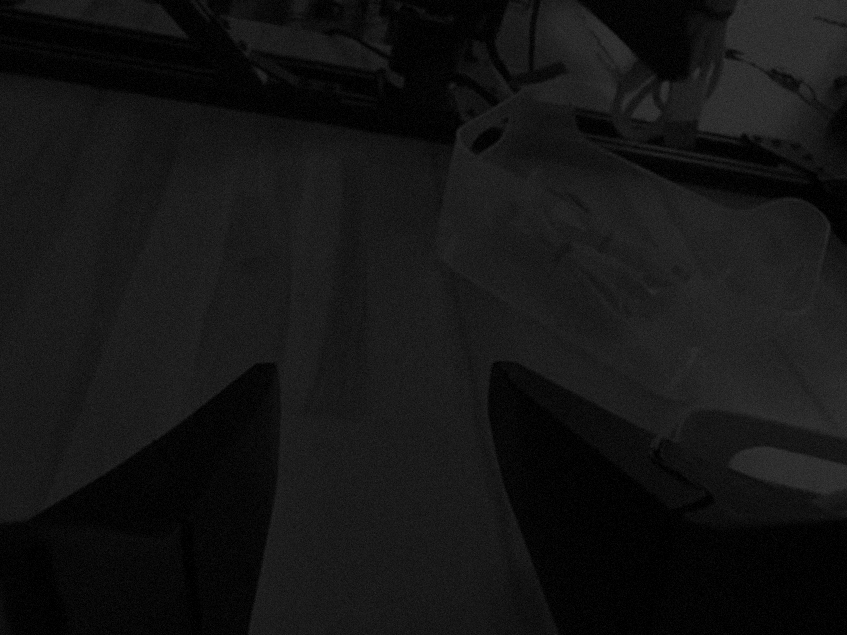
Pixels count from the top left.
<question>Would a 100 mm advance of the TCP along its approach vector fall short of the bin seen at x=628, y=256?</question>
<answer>Yes.</answer>
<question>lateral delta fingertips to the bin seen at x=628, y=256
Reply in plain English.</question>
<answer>Centering the tool tip on the bin seen at x=628, y=256 calls for a sideways translation of 132 mm to the right.</answer>
